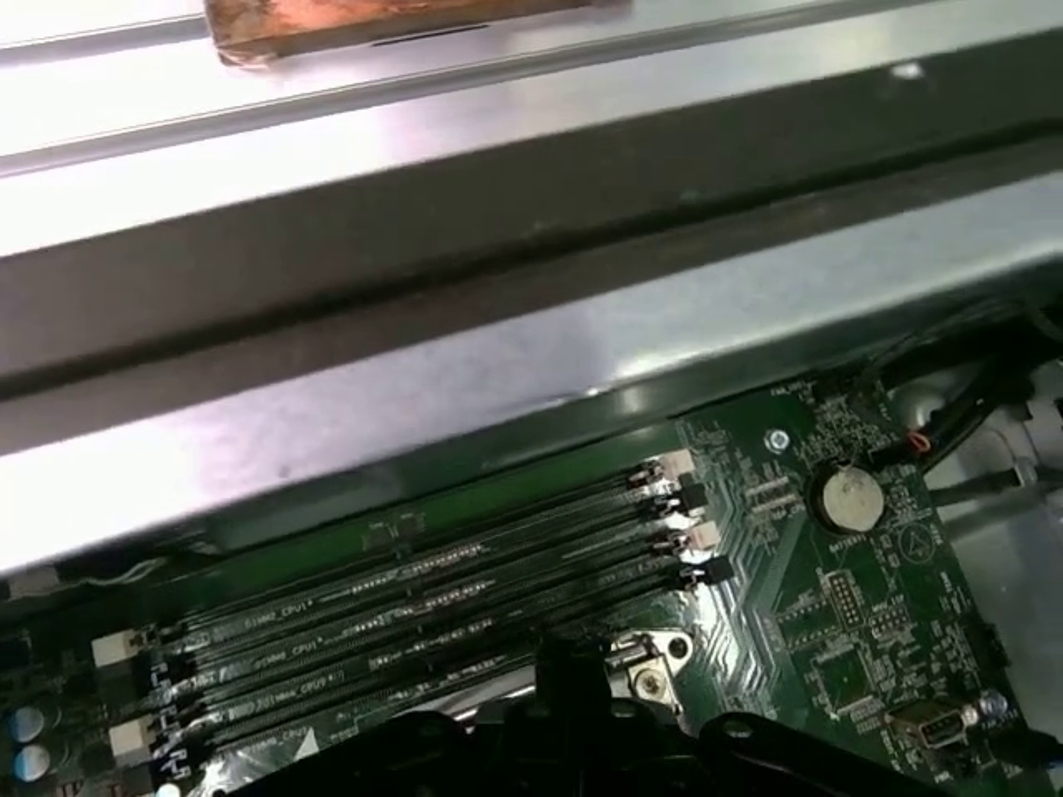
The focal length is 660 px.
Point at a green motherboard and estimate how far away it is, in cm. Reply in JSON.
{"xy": [715, 523], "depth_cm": 19.8}
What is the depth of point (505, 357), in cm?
4.3
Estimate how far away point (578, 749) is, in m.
0.102
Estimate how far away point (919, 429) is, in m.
0.228
